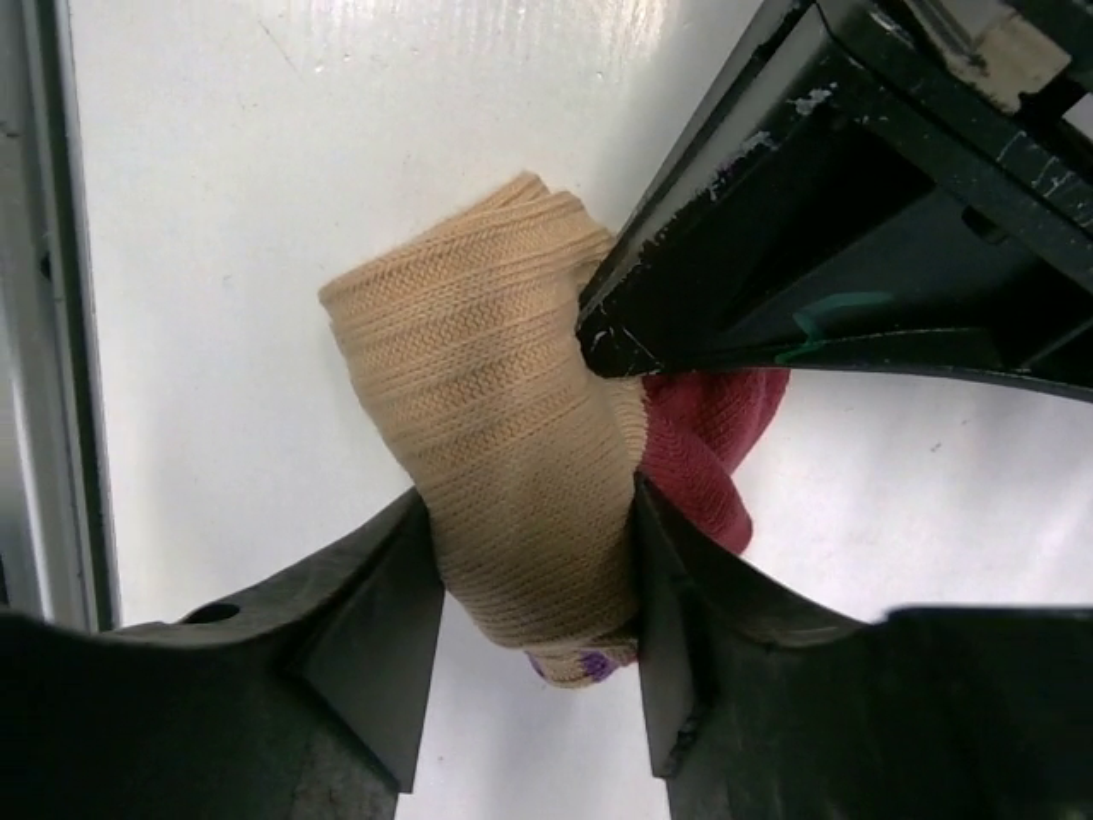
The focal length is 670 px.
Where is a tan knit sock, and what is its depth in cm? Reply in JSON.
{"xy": [518, 445], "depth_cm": 13.1}
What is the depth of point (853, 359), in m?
0.123
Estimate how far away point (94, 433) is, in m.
0.163
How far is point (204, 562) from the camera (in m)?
0.178
